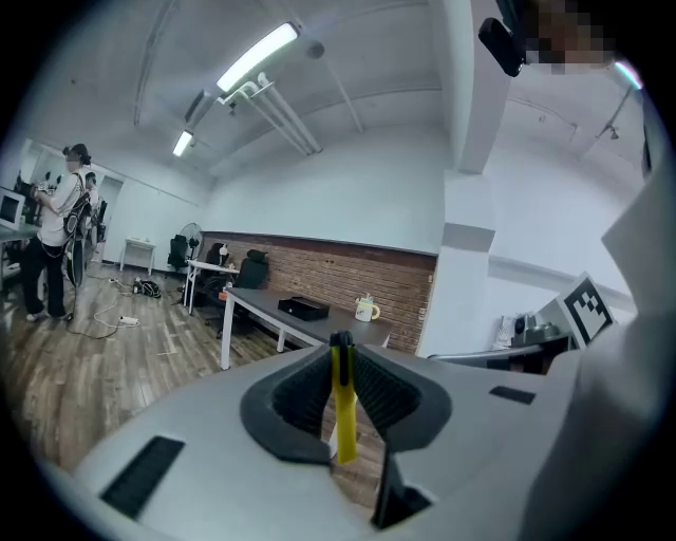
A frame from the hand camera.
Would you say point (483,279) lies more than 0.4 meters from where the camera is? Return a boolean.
true
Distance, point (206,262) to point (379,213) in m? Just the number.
2.81
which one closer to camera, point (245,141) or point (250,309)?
point (250,309)
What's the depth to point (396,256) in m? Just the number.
1.50
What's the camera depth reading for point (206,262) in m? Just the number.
2.27
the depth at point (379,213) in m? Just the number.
1.51
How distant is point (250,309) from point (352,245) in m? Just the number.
1.17
